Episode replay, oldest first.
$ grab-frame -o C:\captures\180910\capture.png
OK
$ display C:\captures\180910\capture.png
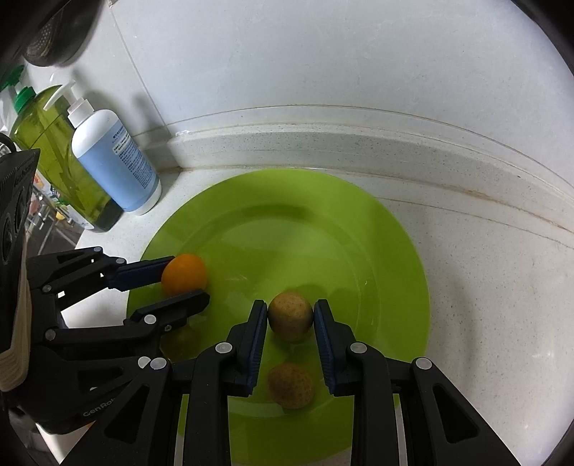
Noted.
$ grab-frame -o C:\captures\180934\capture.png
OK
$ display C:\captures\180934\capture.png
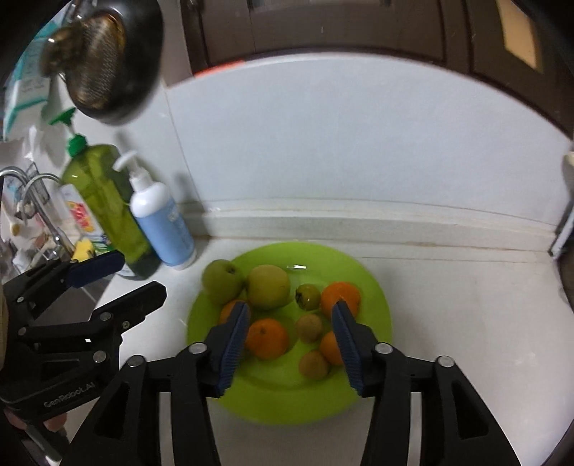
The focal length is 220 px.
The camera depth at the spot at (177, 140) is 0.254 meters.
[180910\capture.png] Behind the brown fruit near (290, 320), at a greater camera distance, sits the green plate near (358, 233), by 0.037 meters.
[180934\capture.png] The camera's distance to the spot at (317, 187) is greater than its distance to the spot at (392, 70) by 0.125 meters.
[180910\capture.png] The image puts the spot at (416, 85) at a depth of 0.116 meters.
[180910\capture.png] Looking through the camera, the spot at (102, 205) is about 0.200 meters away.
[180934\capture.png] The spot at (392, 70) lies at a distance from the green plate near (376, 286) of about 0.241 meters.
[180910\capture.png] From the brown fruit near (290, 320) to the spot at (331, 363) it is 0.044 meters.
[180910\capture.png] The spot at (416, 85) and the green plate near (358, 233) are 0.130 meters apart.
